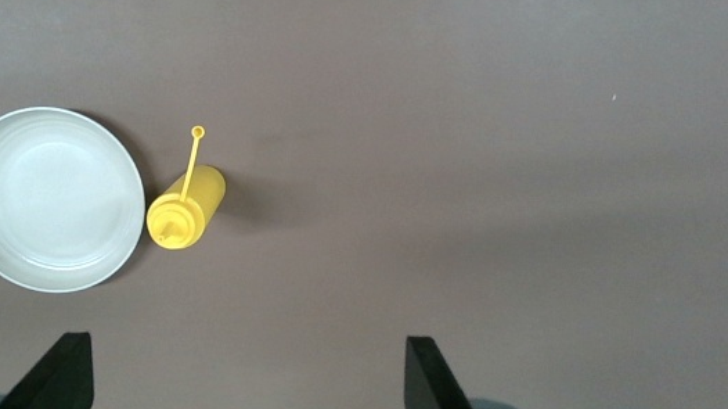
Along the tool axis, the yellow squeeze bottle @ x=179, y=216 sits beyond the tool tip by 10.2 inches.
The left/right gap between the gripper fingers and the yellow squeeze bottle @ x=179, y=216 measures 2.9 inches left.
